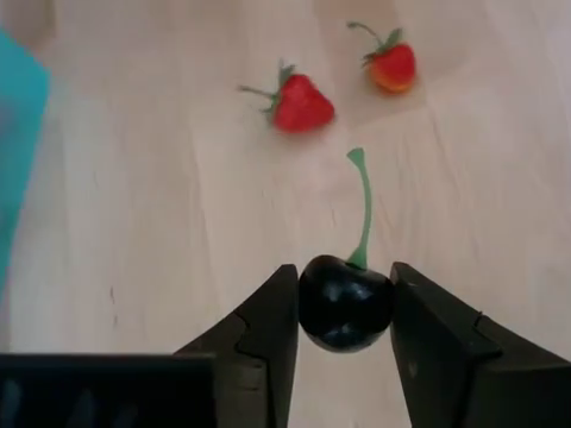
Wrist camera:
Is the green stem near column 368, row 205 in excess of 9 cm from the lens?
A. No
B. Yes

B.

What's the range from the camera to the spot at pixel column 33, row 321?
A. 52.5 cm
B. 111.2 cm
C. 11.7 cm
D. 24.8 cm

D.

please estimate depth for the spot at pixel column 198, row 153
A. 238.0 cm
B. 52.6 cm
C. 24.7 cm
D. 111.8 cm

C.

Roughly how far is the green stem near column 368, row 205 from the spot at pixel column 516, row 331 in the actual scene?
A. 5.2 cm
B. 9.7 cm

B.

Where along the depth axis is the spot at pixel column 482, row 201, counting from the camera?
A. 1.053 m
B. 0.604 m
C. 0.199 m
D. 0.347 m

C.

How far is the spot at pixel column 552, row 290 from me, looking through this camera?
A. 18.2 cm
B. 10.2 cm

A.

